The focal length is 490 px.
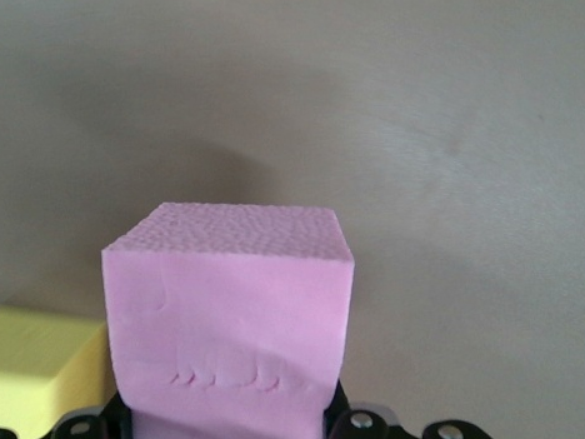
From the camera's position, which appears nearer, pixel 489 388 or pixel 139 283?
pixel 139 283

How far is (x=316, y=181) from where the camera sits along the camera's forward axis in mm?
238

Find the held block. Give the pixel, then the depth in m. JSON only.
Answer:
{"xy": [226, 323], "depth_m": 0.115}

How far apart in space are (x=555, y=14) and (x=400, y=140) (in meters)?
0.087

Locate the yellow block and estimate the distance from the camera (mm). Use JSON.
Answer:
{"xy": [3, 380], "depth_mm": 203}

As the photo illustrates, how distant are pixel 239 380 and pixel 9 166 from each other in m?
0.189

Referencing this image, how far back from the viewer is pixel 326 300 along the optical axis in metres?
0.114

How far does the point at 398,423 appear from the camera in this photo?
0.394 feet

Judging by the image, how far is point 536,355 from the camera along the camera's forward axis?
257 millimetres

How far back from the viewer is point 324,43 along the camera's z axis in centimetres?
22.2

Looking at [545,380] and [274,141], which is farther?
[545,380]

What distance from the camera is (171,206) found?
165 millimetres

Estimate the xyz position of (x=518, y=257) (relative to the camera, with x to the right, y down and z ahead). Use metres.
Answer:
(0.111, 0.018, 0.245)

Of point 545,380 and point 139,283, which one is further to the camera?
point 545,380

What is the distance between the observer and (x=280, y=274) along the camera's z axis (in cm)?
11.3

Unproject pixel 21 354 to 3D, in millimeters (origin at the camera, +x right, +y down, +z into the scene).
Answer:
(-126, 63, 220)

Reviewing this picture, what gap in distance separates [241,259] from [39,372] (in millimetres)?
153

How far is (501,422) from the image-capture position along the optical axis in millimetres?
266

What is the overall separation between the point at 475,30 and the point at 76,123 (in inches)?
7.65
